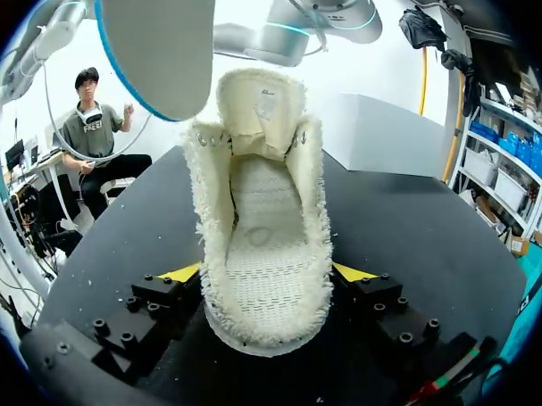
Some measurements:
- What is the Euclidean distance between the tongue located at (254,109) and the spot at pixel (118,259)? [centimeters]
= 19.4
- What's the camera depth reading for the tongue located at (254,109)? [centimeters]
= 16.7
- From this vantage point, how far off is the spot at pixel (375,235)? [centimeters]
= 17.5
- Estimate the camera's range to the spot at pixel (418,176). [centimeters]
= 34.6
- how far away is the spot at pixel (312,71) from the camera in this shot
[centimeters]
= 116.8
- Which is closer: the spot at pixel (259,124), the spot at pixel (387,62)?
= spot at pixel (259,124)
